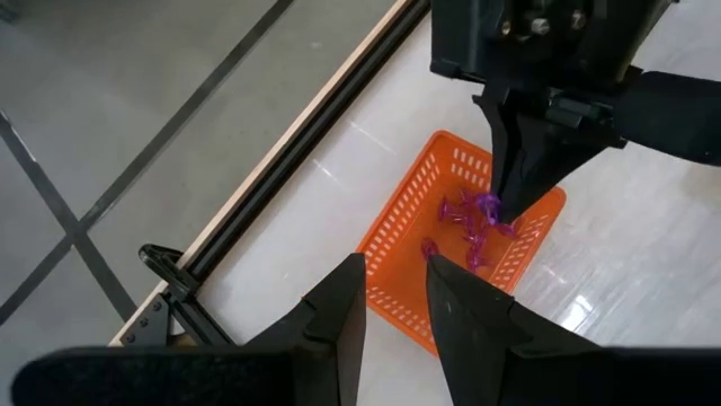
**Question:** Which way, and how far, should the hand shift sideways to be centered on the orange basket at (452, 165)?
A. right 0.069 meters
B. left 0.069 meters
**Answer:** A. right 0.069 meters

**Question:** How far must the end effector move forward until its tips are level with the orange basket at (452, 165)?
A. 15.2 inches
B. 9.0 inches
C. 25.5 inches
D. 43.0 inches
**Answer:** B. 9.0 inches

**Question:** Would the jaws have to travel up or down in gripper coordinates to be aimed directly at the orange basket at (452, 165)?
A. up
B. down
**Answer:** B. down

